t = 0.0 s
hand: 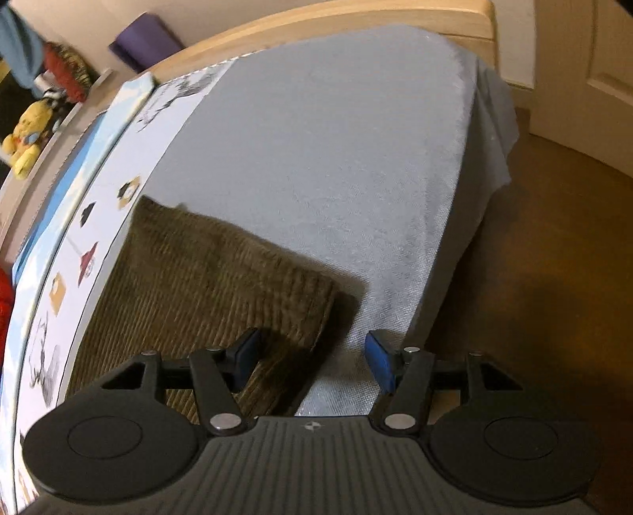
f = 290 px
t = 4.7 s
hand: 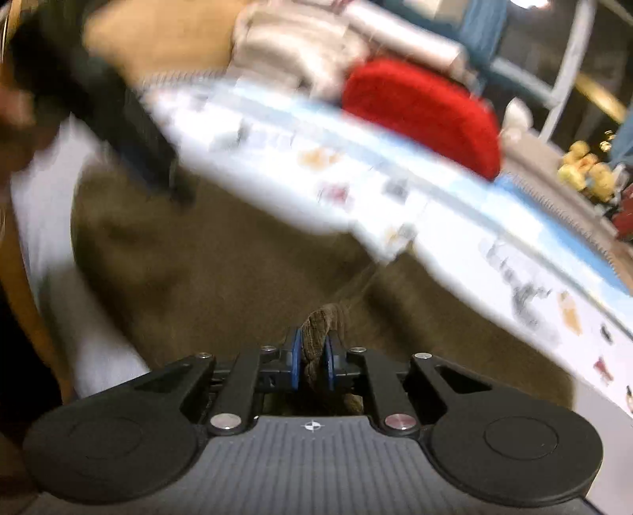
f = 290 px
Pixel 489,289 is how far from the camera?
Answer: 380 mm.
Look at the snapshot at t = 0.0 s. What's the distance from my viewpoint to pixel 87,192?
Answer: 516 mm.
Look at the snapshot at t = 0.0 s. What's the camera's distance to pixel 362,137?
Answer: 225 mm.
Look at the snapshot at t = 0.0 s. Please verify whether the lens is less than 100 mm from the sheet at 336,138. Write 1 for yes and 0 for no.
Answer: 0
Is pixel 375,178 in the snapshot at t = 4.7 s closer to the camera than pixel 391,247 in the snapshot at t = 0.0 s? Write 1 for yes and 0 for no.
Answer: 0
